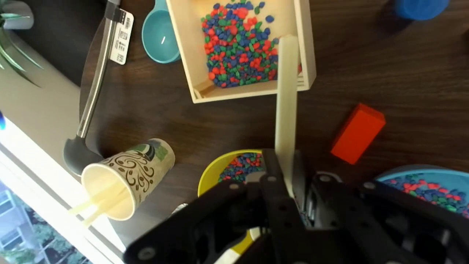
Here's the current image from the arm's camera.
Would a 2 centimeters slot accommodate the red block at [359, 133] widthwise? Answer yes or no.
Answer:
No.
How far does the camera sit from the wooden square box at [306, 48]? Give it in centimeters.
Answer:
25.2 centimeters.
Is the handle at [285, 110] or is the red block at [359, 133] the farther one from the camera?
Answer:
The red block.
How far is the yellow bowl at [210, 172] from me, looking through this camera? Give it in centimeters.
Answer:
34.5 centimeters.
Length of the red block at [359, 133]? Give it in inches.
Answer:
2.6 inches.
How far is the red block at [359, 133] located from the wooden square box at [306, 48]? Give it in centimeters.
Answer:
10.9 centimeters.
